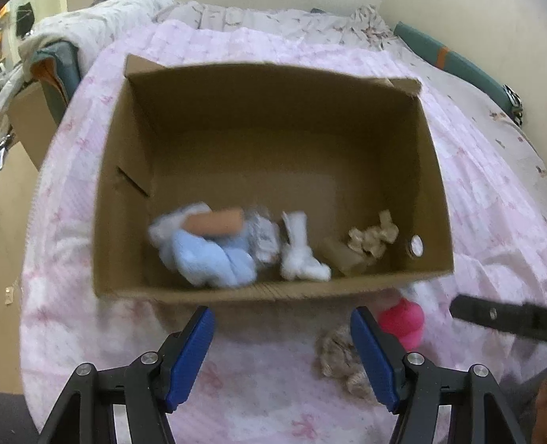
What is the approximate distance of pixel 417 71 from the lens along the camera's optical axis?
30.35 inches

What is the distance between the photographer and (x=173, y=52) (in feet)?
1.660

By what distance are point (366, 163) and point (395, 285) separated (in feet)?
0.574

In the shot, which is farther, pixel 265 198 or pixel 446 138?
pixel 446 138

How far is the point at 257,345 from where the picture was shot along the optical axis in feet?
0.623

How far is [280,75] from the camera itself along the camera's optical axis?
7.33 inches

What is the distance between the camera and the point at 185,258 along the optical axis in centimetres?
15.6

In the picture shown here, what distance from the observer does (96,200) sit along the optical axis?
0.440 ft

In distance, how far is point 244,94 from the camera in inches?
8.25

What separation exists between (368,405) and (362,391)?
2.1cm

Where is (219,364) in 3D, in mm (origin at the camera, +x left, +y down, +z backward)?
(47, 119, -176)

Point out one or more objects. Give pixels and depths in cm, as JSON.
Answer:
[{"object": "blue plush", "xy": [214, 262], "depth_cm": 16.0}, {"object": "cardboard box", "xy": [273, 292], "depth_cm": 15.1}]

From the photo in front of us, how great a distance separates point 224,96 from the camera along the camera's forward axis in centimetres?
20.9

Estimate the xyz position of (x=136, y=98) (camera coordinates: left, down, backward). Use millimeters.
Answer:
(127, -118, -180)

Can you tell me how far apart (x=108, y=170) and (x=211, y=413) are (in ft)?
0.680

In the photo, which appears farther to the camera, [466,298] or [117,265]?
[117,265]

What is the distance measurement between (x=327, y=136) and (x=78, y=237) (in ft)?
1.061

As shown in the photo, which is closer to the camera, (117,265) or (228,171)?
(117,265)
